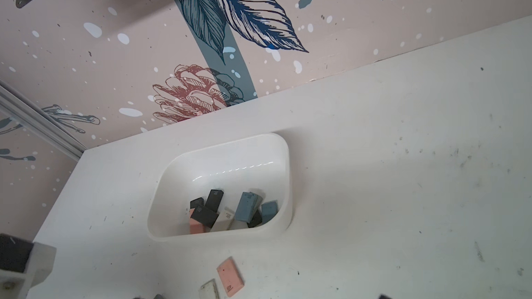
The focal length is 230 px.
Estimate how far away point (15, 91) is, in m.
0.630
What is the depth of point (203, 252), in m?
0.389
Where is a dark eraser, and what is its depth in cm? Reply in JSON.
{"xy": [215, 197], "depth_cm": 42.7}
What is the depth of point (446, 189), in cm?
30.6
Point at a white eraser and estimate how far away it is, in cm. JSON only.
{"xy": [208, 293], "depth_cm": 33.9}
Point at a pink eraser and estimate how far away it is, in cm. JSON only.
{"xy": [231, 280], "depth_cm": 33.7}
